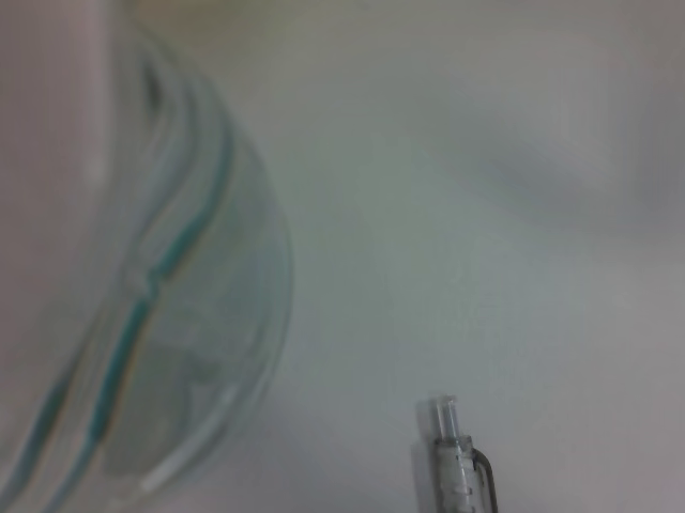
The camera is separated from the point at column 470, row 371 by 8 in.
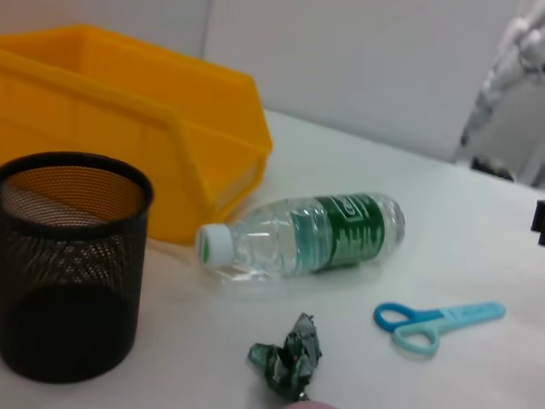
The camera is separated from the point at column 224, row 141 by 19 in.
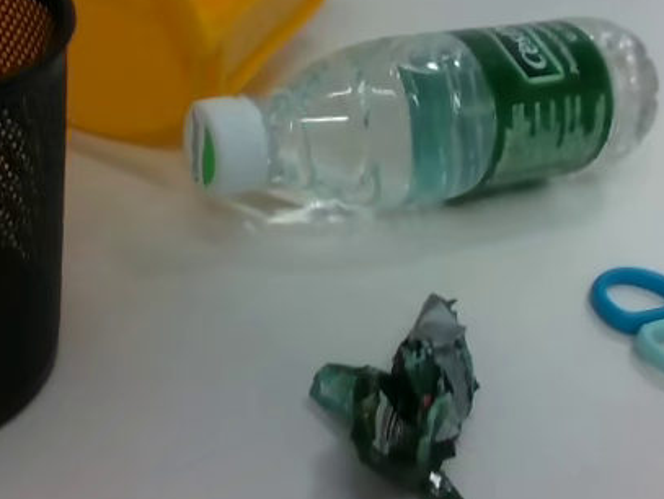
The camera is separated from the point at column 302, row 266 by 13 in.
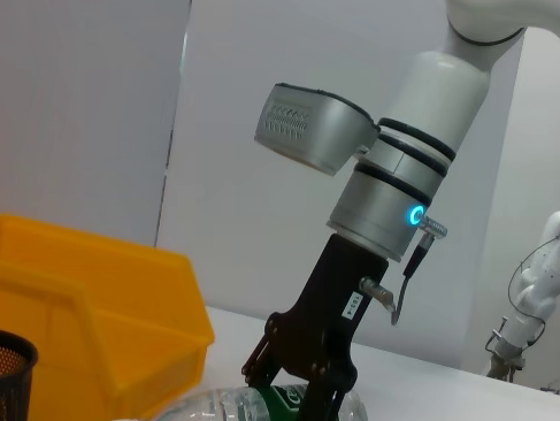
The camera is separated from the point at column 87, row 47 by 27 in.
